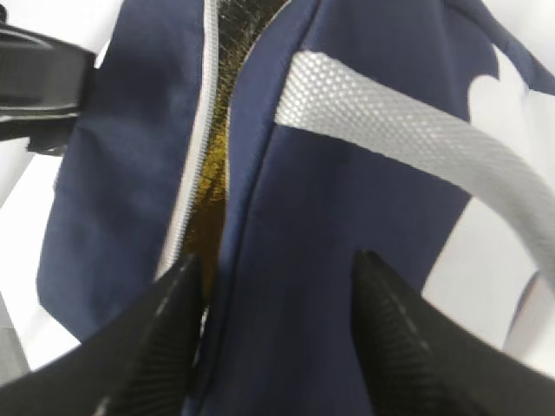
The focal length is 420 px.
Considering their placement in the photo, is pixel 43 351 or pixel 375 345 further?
pixel 43 351

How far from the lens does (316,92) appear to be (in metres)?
0.10

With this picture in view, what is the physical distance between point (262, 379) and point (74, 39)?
2.439 ft

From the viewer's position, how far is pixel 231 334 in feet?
0.34

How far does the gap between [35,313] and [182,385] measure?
53.2cm

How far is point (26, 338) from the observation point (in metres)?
0.53

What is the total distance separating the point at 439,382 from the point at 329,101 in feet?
0.21

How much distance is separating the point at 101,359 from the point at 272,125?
0.204 ft

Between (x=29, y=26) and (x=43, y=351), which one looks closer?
(x=43, y=351)

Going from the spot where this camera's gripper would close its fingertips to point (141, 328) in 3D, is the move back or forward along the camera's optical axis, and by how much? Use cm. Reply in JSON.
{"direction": "back", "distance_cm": 4.2}

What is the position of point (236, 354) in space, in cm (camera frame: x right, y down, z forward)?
(-1.1, 4.1, 10.7)

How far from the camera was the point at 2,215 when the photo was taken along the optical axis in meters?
0.69

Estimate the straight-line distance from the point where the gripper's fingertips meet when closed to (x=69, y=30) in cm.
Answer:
72.7

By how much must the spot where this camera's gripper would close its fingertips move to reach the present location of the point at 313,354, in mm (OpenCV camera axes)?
(11, 21, 1)

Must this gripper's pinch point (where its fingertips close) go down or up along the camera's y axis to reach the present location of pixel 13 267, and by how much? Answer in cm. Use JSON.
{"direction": "down", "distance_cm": 8.2}

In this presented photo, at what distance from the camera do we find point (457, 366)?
0.222ft

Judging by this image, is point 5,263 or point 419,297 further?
point 5,263

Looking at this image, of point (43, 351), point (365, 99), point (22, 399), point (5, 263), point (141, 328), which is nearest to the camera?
point (22, 399)

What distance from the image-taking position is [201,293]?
115mm

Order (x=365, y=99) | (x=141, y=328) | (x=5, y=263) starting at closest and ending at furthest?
(x=141, y=328) < (x=365, y=99) < (x=5, y=263)

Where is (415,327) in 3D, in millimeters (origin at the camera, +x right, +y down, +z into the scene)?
(26, 25, 80)

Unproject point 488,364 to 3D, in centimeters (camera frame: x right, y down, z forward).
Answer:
(3.3, 2.8, 6.9)

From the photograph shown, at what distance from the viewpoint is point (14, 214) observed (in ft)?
2.19

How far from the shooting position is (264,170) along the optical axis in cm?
10.5

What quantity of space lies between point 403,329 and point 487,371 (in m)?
0.02

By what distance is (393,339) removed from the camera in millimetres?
86

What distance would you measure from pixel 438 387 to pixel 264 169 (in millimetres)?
61
